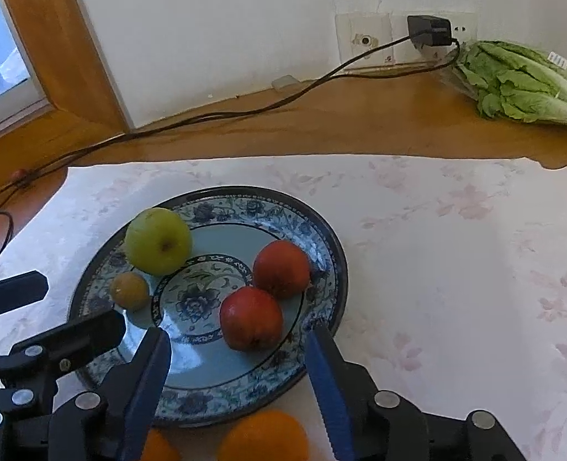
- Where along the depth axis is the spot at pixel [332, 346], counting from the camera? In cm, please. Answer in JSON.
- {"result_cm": 10.3}
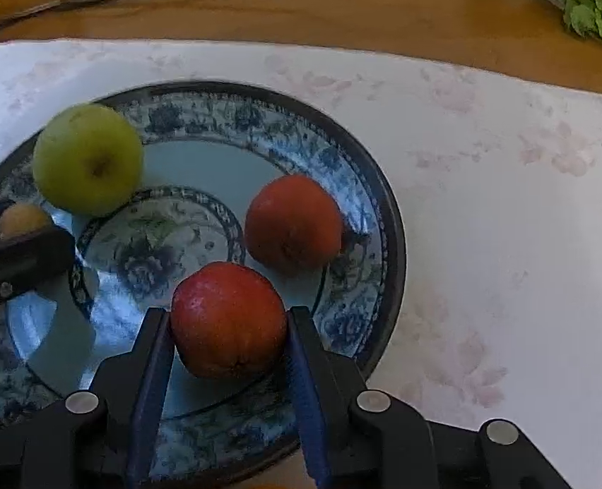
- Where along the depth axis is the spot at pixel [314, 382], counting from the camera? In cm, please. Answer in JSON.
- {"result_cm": 8.8}
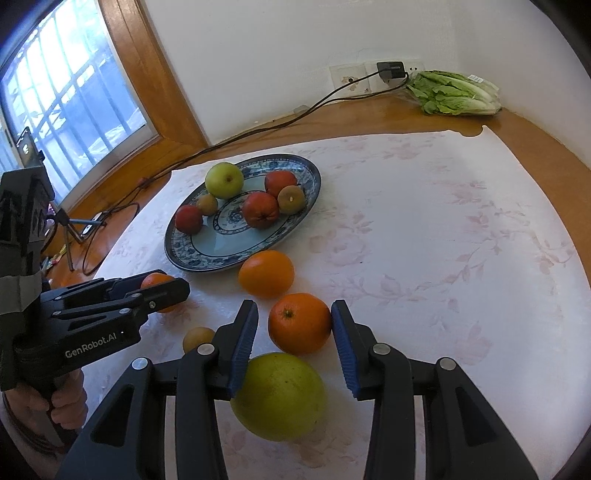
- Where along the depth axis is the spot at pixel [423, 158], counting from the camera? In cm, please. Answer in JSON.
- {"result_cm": 21.2}
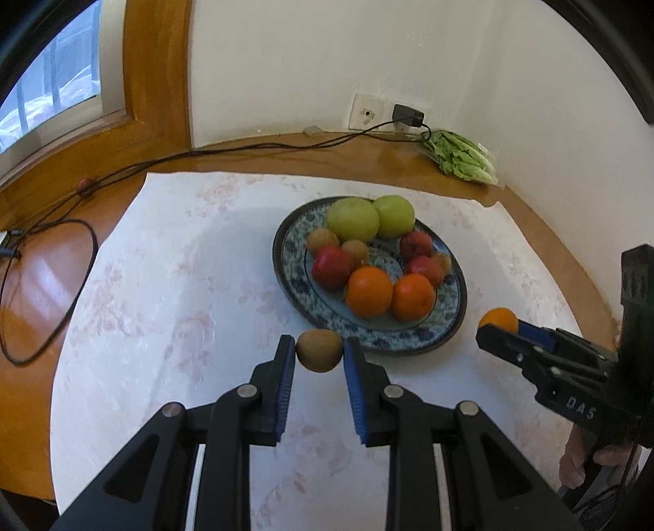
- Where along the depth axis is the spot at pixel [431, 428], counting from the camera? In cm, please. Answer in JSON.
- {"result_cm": 6.3}
